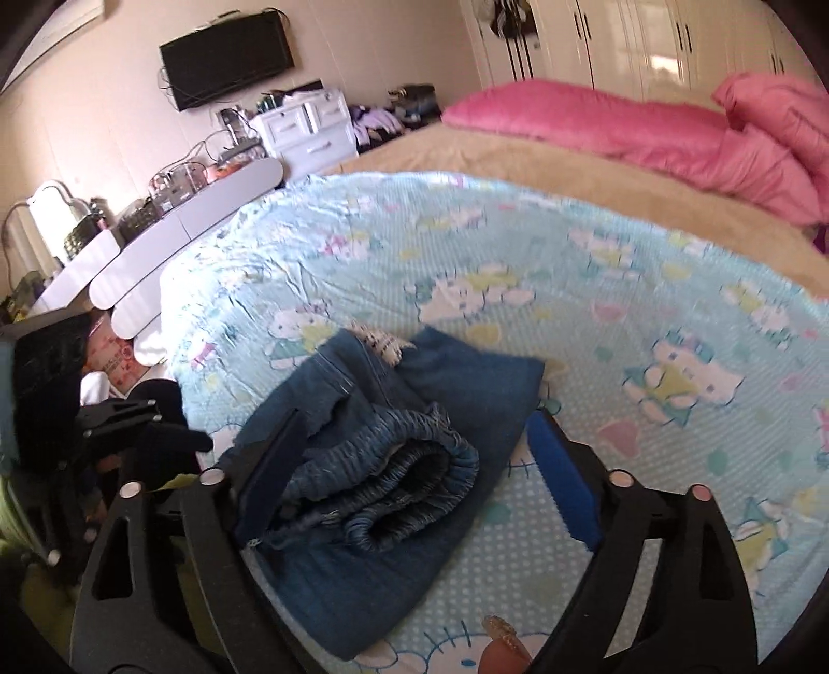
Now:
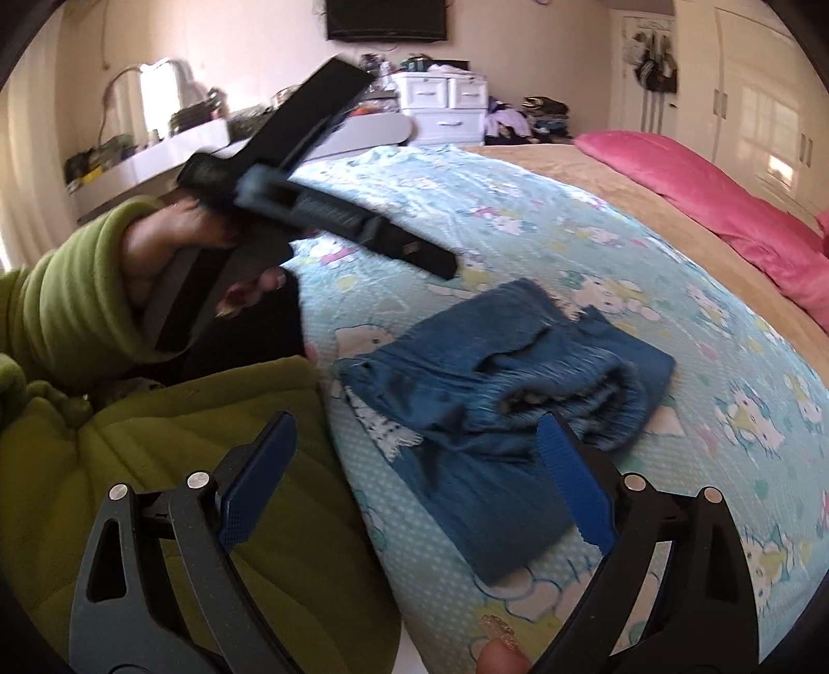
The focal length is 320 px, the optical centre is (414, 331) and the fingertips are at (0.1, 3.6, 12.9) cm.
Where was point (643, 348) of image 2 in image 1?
[492, 363]
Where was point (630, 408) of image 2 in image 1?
[460, 461]
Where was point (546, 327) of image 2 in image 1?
[344, 396]
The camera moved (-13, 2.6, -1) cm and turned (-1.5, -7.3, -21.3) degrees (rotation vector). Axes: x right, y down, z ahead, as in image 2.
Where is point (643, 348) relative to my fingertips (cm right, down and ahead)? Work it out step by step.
In image 1: (492, 363)
Lens distortion: too large to triangulate
Depth by eye ~ 22.8 cm
Right of the camera ~ 20.1 cm
Down from the camera ~ 1.5 cm
From the fingertips = (right, down, depth) - fingertips = (20.1, 1.5, 22.8) - (0.1, 3.6, 12.9) = (20.0, -2.1, 9.9) cm
Is that point where the fingertips would close? no
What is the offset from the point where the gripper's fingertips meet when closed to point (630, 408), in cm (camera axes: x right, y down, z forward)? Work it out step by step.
In image 1: (460, 461)
Lens distortion: too large to triangulate
Depth by eye ~ 18.6 cm
Right of the camera ~ 15.5 cm
Down from the camera ~ 5.5 cm
From the fingertips = (right, down, depth) - fingertips = (15.5, 5.5, 18.6) - (0.1, 3.6, 12.9) = (15.4, 1.9, 5.7) cm
Is that point where the fingertips would close? no
